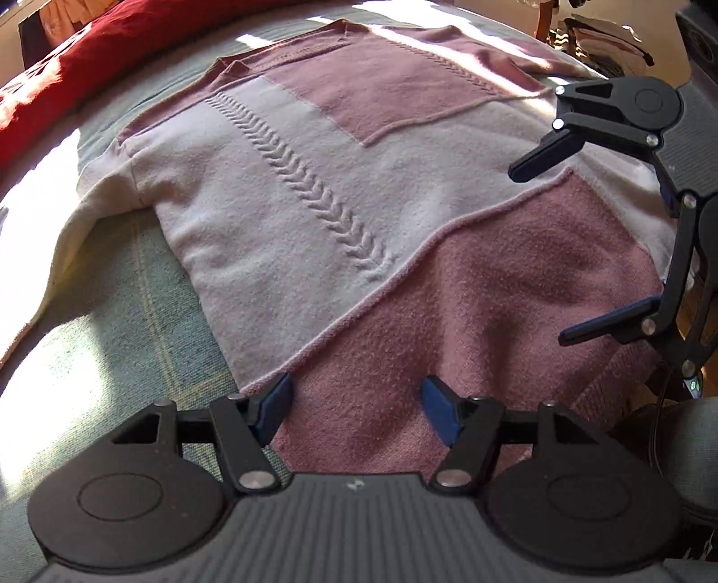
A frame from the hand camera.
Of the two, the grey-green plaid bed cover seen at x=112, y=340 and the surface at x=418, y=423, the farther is the grey-green plaid bed cover seen at x=112, y=340.
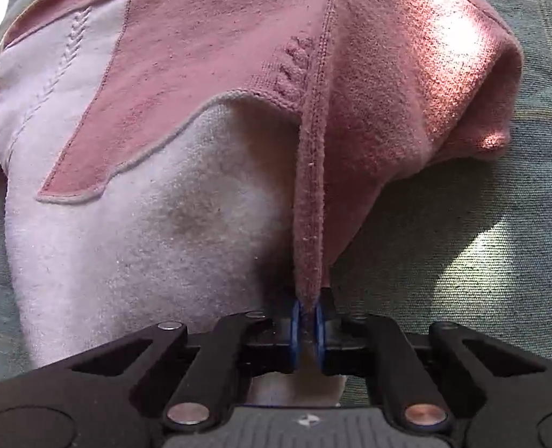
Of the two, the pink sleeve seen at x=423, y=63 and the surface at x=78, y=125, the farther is the surface at x=78, y=125.
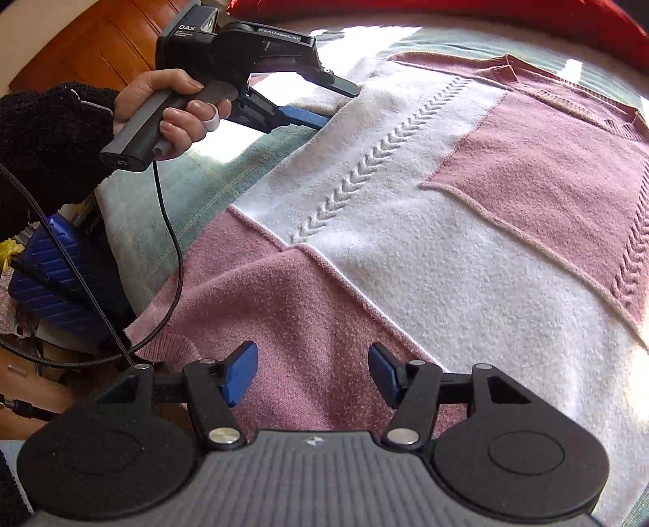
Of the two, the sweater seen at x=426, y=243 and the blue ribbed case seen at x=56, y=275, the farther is the blue ribbed case.
